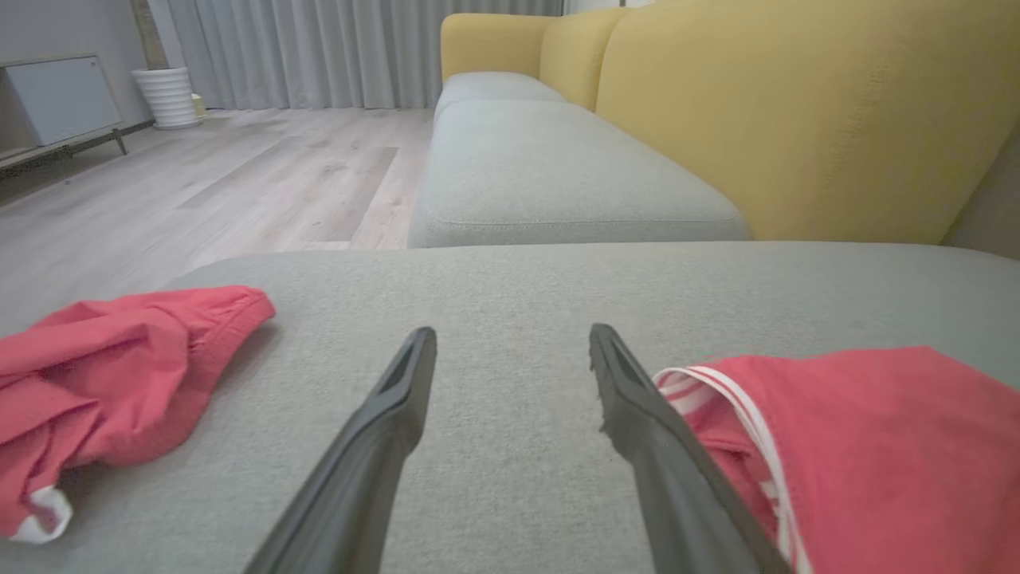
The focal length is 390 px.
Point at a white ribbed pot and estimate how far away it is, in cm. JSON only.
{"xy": [164, 84], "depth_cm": 243.7}
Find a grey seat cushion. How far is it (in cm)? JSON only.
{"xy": [539, 178], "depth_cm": 66.0}
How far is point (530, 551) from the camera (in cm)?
17.1
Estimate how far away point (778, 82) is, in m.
0.62
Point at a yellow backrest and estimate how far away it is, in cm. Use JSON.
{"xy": [833, 106], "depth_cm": 52.5}
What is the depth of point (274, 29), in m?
2.96
